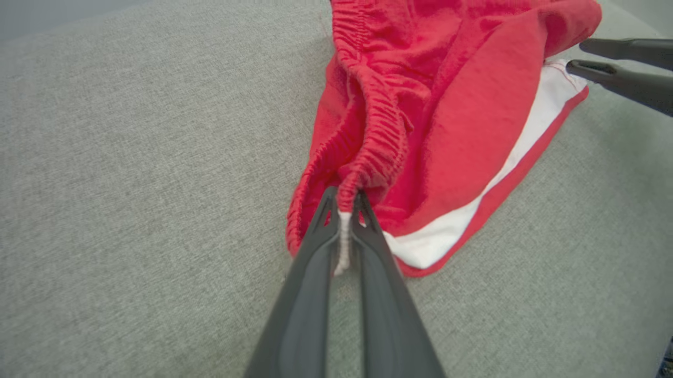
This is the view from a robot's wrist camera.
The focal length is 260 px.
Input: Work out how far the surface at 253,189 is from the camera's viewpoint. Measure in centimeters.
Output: 13.6 cm.
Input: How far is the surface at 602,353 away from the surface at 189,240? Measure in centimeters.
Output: 22.3 cm.
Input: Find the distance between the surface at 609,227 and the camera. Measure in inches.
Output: 6.3 in.
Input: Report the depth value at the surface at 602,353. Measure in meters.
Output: 0.127 m.
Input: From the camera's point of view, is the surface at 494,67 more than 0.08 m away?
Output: Yes.
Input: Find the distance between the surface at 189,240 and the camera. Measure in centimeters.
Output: 12.0 cm.
